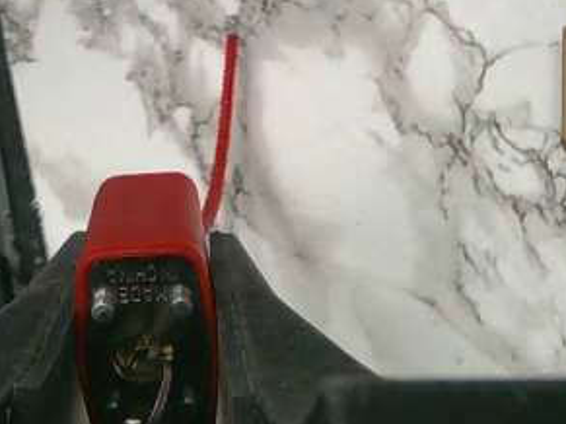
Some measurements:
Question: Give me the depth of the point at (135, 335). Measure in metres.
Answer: 0.106m.

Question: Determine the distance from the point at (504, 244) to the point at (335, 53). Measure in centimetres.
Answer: Just about 11.5cm.

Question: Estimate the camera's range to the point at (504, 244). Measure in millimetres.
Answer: Close to 265mm.

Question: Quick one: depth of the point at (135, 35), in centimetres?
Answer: 40.2cm.

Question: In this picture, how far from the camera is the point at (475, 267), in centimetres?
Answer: Approximately 26.6cm.

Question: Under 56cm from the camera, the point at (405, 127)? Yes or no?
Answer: Yes.

